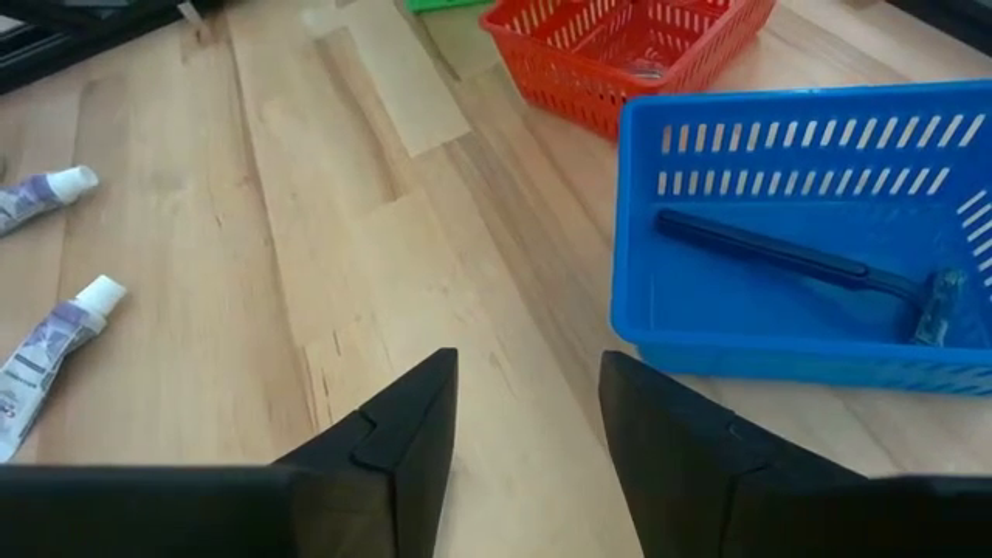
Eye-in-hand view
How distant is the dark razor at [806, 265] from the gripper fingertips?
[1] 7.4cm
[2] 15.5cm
2
